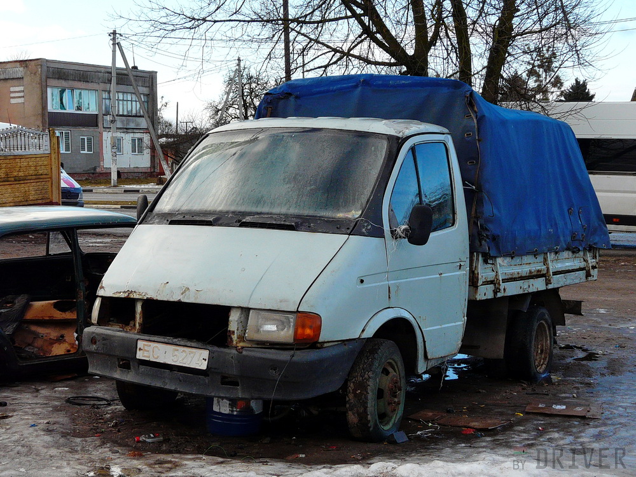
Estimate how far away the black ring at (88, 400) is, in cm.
677.0
